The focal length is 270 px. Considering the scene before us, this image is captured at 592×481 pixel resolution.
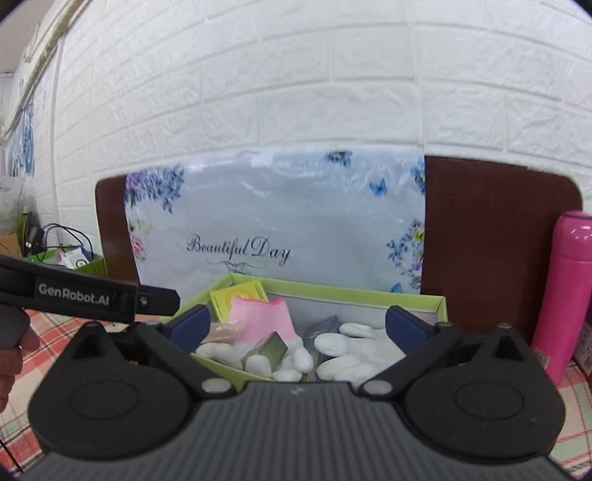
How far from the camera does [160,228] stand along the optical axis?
1.362ft

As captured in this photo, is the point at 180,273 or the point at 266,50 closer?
the point at 266,50

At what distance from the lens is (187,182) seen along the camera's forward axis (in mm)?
372

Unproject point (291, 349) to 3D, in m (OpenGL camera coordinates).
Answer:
(-0.005, -0.108, -0.255)

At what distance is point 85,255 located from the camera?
56.4cm

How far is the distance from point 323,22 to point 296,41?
0.144 feet

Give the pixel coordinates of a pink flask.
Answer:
(566,296)

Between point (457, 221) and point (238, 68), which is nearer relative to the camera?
point (457, 221)

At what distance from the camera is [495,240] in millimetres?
242

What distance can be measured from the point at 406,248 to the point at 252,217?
188 millimetres

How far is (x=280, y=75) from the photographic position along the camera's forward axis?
30.8 cm

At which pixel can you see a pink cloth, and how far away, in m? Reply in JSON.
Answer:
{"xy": [259, 322], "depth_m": 0.293}

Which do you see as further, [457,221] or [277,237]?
[277,237]

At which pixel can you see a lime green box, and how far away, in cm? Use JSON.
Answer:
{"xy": [426, 300], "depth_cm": 27.6}

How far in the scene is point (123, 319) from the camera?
0.10 m

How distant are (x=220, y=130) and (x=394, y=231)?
0.27 m

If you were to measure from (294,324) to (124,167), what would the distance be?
440 millimetres

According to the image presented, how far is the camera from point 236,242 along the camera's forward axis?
364 millimetres

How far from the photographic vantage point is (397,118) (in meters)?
0.27

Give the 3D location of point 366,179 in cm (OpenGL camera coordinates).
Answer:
(7.4, 6.4, -28.2)
